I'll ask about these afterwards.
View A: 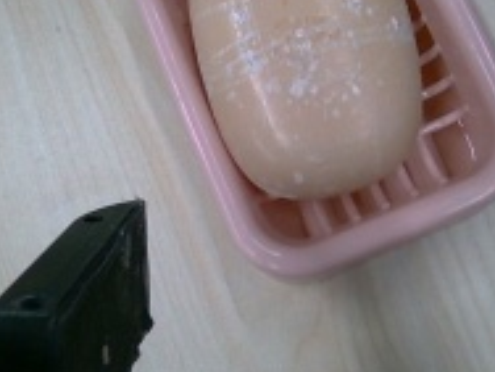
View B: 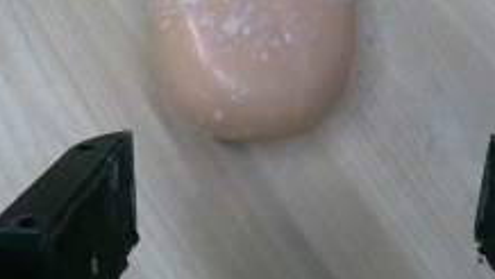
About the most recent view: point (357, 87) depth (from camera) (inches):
5.8
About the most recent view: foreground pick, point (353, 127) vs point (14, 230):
point (14, 230)
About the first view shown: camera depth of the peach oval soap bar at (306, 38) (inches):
5.7
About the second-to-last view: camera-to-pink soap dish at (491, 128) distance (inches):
5.9
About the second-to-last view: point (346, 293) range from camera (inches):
7.0
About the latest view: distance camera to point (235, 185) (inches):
5.7
